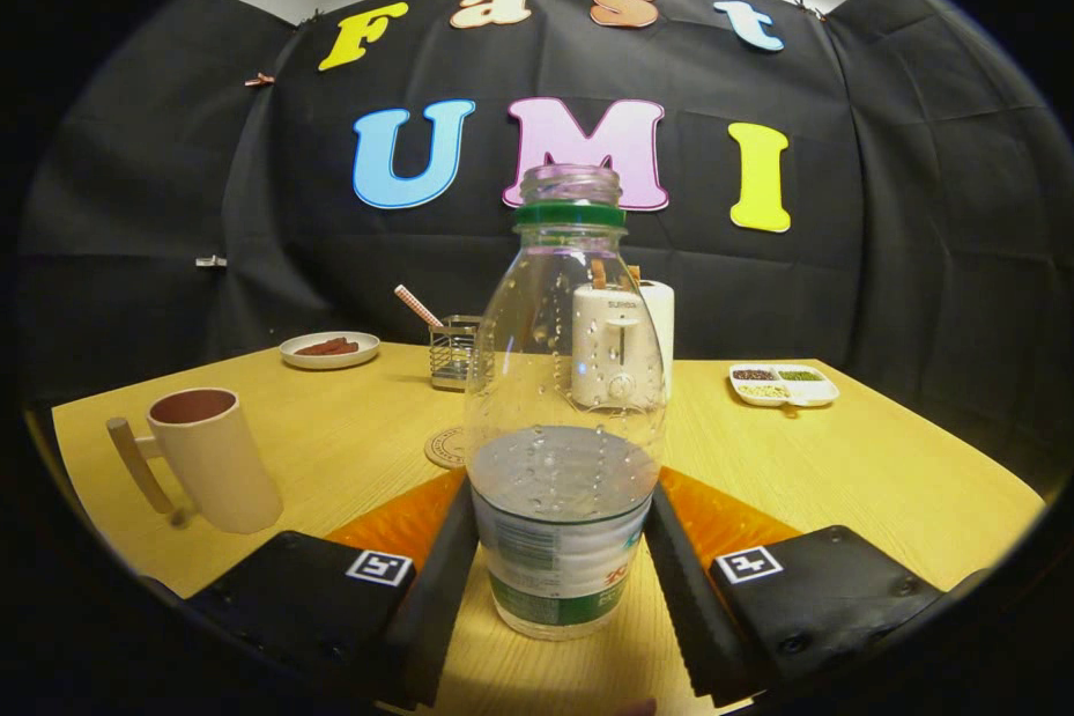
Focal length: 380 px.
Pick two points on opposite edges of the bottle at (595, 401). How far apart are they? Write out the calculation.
True size ≈ 5.7 cm
Edge pixels: (466, 401), (665, 401)
Apparent size = 665 - 466 = 199 px
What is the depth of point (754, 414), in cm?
39.2
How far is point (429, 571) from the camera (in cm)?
6.9
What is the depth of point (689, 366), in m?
0.605
